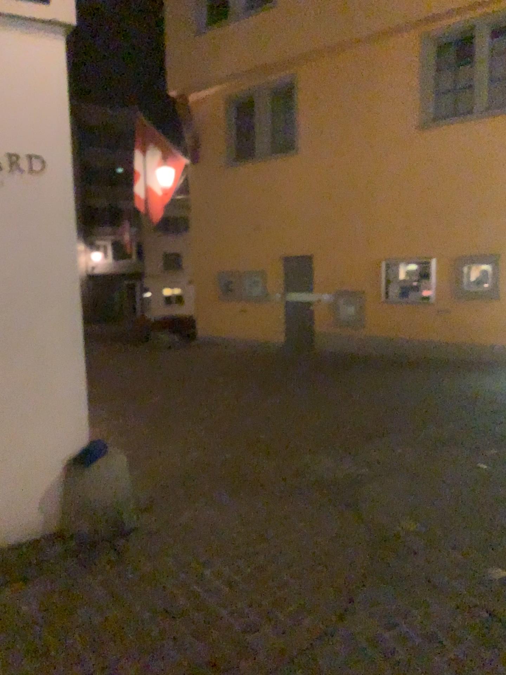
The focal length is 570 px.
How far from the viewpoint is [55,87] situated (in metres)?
3.30

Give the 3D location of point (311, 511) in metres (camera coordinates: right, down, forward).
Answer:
(0.39, 1.21, 3.78)

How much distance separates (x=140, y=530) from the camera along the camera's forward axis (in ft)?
11.4

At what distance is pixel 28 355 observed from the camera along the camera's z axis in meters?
3.38

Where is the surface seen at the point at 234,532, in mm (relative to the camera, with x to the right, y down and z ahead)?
(-106, 1239, 3469)

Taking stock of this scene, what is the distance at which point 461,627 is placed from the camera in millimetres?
2537

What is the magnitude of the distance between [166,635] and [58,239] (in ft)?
7.34

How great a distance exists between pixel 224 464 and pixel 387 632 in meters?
2.23

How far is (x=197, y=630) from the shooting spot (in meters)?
2.56

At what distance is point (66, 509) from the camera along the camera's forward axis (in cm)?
353

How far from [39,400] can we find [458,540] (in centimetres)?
264

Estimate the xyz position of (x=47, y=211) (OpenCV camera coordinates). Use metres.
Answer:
(-1.21, -0.71, 3.36)

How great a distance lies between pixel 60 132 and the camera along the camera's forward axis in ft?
11.0

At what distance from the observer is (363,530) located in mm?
3527

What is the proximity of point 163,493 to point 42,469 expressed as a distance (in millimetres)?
894

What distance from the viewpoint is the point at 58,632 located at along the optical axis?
8.36ft

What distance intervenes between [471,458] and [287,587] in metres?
2.35
